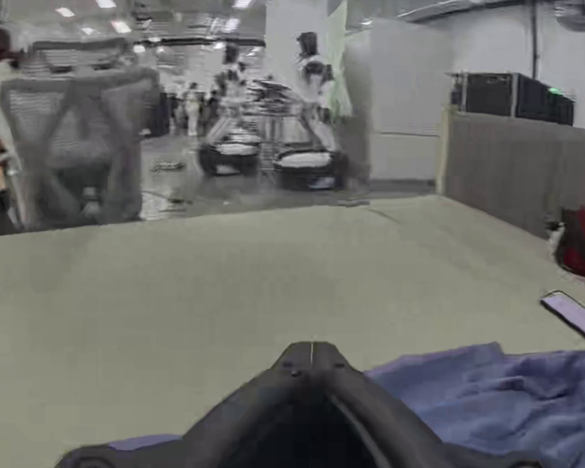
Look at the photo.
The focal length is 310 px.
(1) which of the point at (112, 10) and the point at (545, 132) does the camera see from farther away
Solution: The point at (112, 10), I'd say.
(2) The point at (389, 66) is how far from the camera?
Solution: About 270.6 centimetres from the camera.
(3) Distance, the point at (389, 66) to the point at (545, 132)?
Solution: About 243.6 centimetres.
(4) Please report the distance between the lens and the point at (81, 345).
Solution: 39.7 centimetres from the camera.
(5) Hey, which is nearer the camera, the point at (83, 414) or the point at (317, 174)?
Solution: Looks like the point at (83, 414).
(6) Could you work out the distance between the point at (317, 174) and the point at (81, 345)?
Solution: Straight line: 260.5 centimetres.
